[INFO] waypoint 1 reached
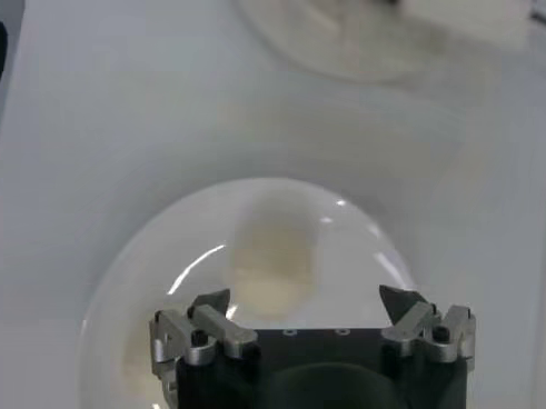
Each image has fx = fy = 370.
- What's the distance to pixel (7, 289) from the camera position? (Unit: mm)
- 303 mm.
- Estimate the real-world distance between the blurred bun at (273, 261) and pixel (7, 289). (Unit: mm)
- 220 mm.
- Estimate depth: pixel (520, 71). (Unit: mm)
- 435 mm.
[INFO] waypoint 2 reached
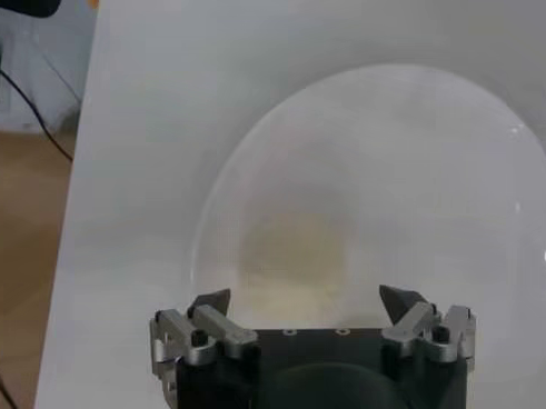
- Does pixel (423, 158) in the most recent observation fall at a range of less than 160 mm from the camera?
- No.
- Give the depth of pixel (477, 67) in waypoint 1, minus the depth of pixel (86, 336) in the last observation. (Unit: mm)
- 151 mm.
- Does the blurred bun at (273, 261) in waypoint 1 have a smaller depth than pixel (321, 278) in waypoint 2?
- No.
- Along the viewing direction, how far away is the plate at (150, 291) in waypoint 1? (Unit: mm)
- 316 mm.
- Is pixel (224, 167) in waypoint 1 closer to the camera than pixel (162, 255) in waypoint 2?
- No.
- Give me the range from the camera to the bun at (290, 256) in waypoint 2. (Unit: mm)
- 281 mm.
